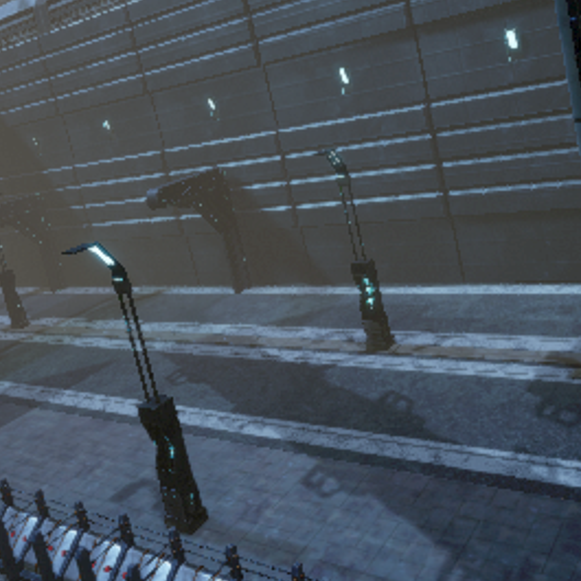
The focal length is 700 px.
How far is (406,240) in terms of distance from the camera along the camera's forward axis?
23367mm

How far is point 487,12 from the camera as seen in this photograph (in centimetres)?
1889

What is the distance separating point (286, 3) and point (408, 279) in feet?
33.6

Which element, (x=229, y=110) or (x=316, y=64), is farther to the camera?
(x=229, y=110)

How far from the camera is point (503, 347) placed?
58.7ft

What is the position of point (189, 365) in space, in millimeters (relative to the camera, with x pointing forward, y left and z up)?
(21706, 2990, -2061)

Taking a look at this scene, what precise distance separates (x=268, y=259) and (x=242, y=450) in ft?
39.8

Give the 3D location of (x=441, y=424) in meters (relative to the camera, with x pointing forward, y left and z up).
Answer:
(15.15, -3.16, -2.65)

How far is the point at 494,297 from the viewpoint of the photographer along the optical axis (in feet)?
69.3

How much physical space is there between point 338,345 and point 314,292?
541 cm

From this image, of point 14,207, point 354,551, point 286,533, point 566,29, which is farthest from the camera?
point 14,207

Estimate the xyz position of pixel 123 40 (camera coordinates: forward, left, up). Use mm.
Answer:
(27204, 6719, 10158)

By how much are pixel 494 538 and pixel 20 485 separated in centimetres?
1078

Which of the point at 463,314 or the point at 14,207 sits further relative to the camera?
the point at 14,207

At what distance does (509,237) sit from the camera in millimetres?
21217

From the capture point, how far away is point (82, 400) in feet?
69.2

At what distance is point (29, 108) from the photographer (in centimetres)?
3228

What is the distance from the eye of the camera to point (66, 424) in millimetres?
19711

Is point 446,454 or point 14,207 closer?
point 446,454

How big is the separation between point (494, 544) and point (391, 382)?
6236mm

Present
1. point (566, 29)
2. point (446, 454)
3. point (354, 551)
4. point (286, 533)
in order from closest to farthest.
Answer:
1. point (566, 29)
2. point (354, 551)
3. point (286, 533)
4. point (446, 454)

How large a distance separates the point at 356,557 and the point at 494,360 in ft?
23.1

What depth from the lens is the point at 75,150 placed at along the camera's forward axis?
104 ft
